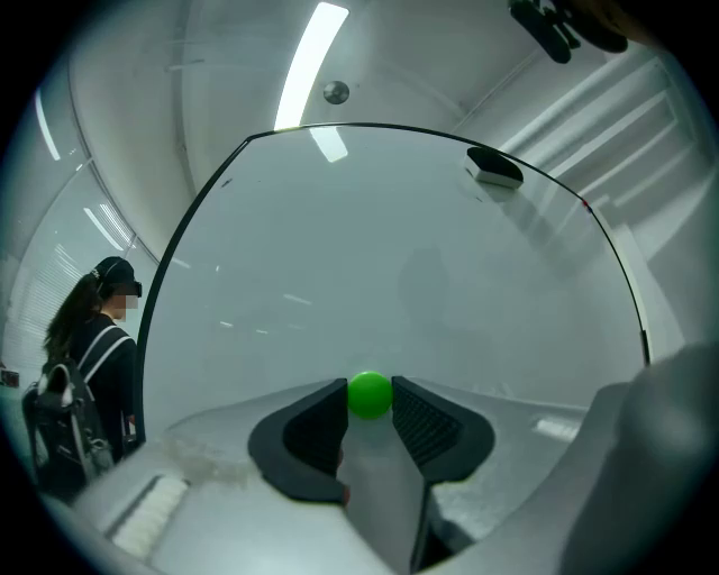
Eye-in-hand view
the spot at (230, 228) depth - 146mm
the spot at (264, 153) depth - 210mm
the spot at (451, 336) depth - 117mm
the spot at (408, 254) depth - 142mm
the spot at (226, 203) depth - 161mm
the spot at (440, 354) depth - 112mm
